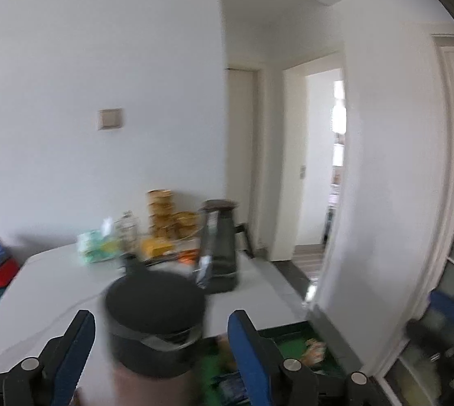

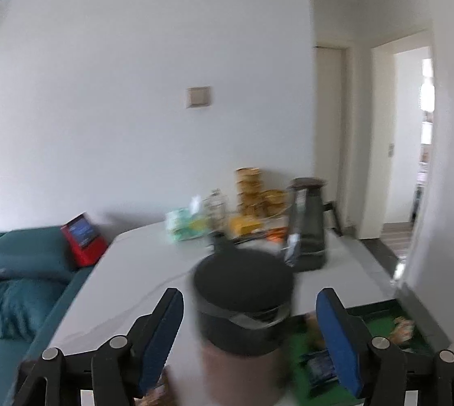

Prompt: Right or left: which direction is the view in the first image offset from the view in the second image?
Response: Right

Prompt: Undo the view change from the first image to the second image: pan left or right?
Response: Right

